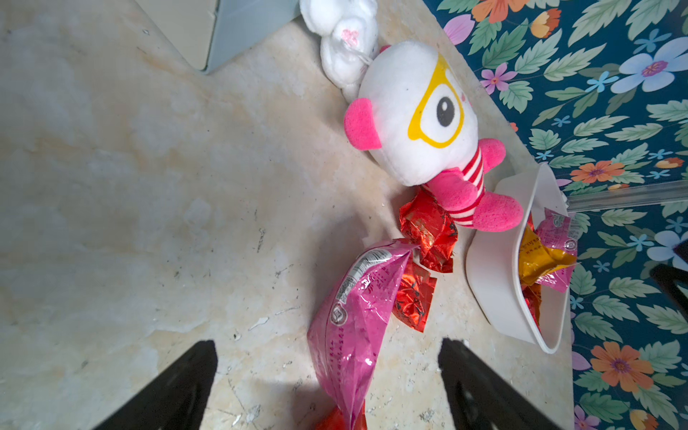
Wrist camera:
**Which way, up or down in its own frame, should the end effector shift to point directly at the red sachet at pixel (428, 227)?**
Down.

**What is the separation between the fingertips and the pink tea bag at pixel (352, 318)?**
Approximately 0.072 m.

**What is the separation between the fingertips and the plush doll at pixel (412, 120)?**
Approximately 0.154 m.

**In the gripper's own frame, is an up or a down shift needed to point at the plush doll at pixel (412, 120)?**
Up.

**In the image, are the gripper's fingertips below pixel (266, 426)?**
No.

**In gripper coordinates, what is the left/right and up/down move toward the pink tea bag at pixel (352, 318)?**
Right 0.013 m and down 0.045 m.

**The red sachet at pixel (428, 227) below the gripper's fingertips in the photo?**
No.

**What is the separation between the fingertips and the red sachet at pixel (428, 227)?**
Approximately 0.179 m.

